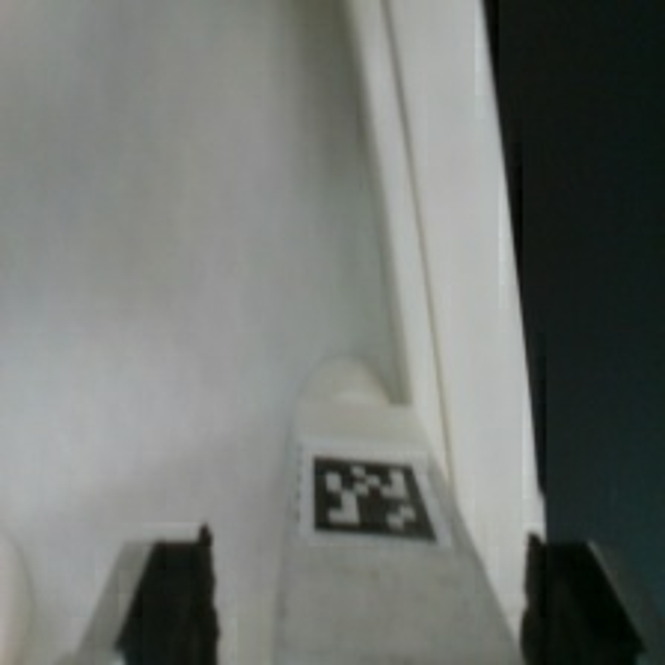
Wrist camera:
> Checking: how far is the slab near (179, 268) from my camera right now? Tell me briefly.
It's roughly 136 mm from the lens.
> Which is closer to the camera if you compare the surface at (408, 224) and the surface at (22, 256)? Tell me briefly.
Pretty sure it's the surface at (408, 224).
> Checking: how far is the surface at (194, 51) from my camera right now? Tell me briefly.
131 mm or so.
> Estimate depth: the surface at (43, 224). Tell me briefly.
The surface at (43, 224) sits about 133 mm away.
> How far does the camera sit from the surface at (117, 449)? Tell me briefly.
It's about 141 mm away.
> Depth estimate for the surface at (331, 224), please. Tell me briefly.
The surface at (331, 224) sits about 137 mm away.
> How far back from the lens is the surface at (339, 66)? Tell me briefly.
Estimated at 133 mm.
